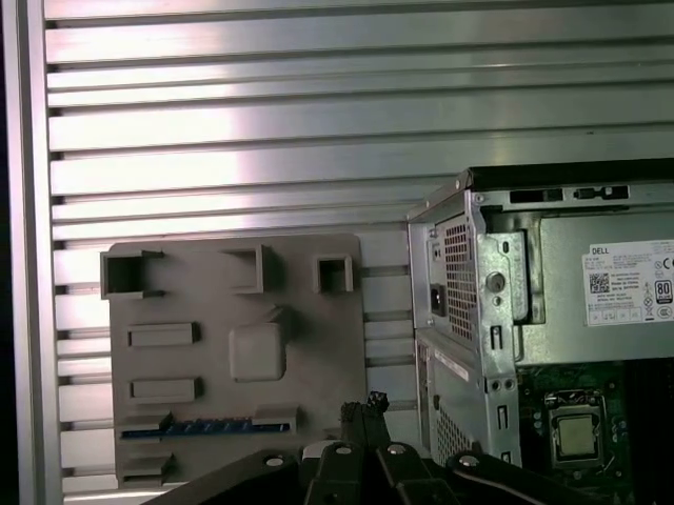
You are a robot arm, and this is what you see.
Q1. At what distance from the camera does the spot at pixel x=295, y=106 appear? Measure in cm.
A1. 37.3

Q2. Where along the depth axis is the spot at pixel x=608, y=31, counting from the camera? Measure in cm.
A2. 38.2

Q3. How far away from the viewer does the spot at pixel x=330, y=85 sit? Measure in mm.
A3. 374

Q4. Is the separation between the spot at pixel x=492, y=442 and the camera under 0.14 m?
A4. No

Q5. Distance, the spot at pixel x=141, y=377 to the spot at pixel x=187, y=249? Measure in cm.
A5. 11.6

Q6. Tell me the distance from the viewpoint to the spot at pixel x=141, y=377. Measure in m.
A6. 0.355

